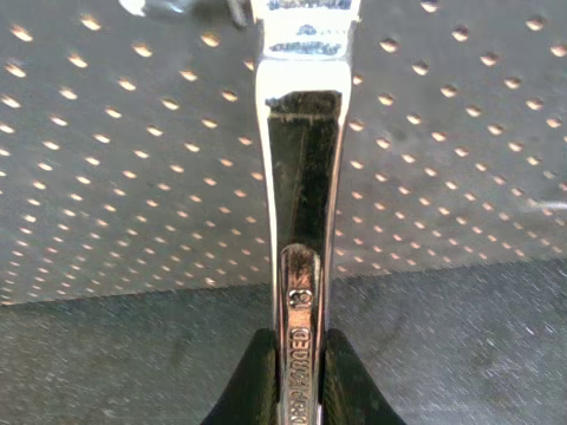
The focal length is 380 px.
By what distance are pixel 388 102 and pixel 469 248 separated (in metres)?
0.154

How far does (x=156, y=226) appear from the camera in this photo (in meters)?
0.240

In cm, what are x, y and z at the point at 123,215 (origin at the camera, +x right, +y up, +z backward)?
(-9.5, -0.2, -23.0)

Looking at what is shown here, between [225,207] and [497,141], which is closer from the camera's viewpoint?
[497,141]

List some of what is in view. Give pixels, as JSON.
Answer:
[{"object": "chrome wrench", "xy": [301, 177]}]

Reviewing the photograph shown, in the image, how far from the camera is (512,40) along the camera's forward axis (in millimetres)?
140

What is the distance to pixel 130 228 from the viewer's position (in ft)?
0.791

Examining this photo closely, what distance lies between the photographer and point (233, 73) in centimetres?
15.1

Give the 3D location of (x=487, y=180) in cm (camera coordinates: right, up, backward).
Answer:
(11.1, 1.8, -20.5)

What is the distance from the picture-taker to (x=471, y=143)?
0.183 m

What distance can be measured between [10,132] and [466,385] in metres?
0.297

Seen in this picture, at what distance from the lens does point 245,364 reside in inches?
3.13

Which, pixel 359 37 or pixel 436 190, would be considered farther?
pixel 436 190

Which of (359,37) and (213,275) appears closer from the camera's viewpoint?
(359,37)

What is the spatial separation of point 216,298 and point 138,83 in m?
0.198

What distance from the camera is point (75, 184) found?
20.6cm

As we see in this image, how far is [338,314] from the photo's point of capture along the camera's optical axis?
11.31 inches

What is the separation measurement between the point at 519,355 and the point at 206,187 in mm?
233
